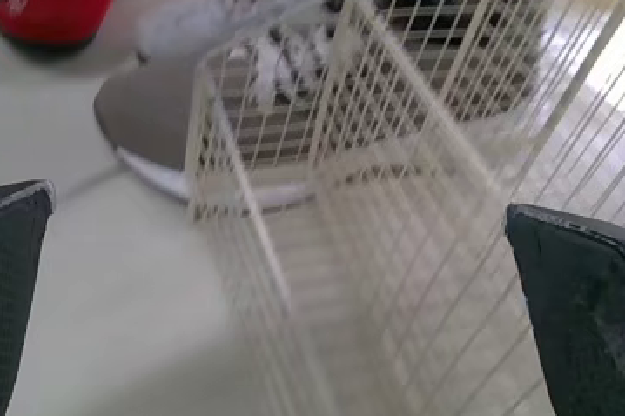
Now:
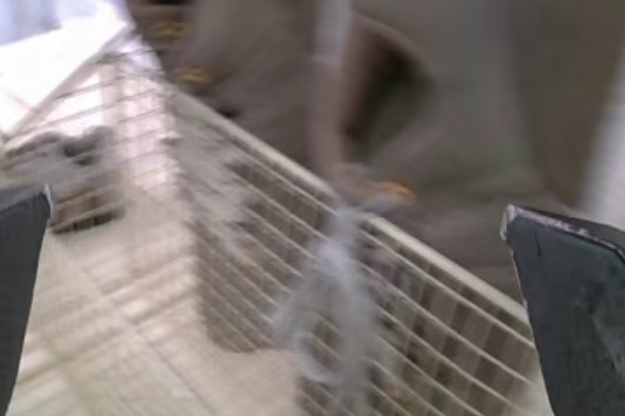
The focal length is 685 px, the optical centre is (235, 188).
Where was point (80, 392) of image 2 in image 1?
[303, 256]
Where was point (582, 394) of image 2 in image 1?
on the gripper
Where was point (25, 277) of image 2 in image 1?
on the gripper
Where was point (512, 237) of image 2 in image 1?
on the gripper
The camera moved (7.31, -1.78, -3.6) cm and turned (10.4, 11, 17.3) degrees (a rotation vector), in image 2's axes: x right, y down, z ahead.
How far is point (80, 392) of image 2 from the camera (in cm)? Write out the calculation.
Match in image 1: (303, 256)
Lens distortion: small
Without the rotation = (303, 256) rotated by (-10.4, -11, -17.3) degrees = (210, 379)
Shift in x = 210 - 80 = 130 px
Pixels from centre = 210 - 235 = -25 px
Depth = (focal length * move right - pixels from centre * move ahead) / shift = (685 * 7.31 - (-25) * (-3.6)) / 130 = (5007.35 - 90) / 130 = 4917.35 / 130 = 37.8 cm
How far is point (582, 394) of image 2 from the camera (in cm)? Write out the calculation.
Match in image 1: it moves with the camera, so can't triangulate
Estimated depth: about 8.0 cm
